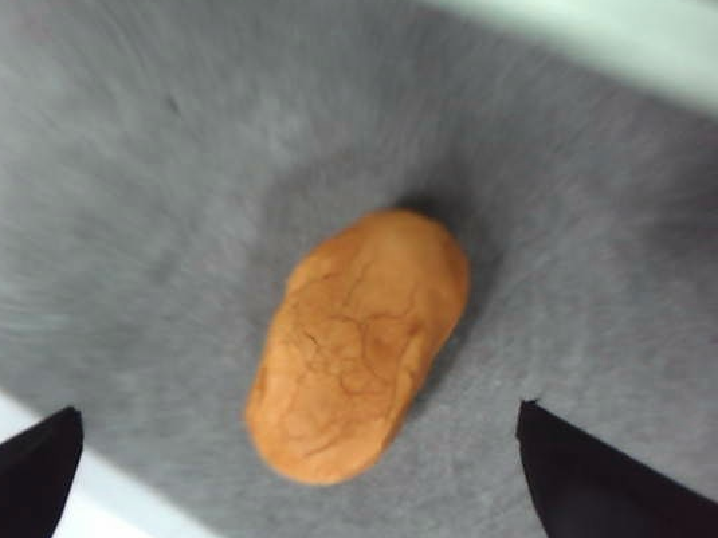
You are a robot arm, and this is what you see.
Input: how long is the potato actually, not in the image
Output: 8.7 centimeters
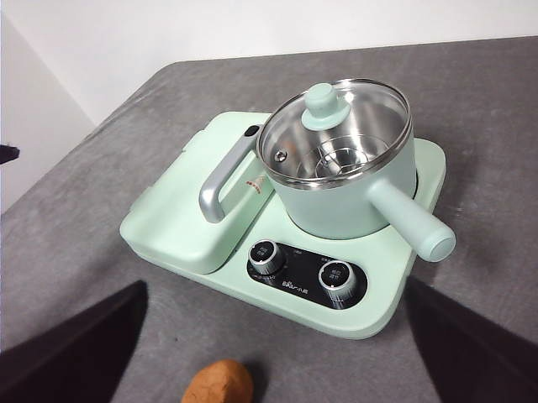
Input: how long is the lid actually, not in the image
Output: 15.4 centimeters
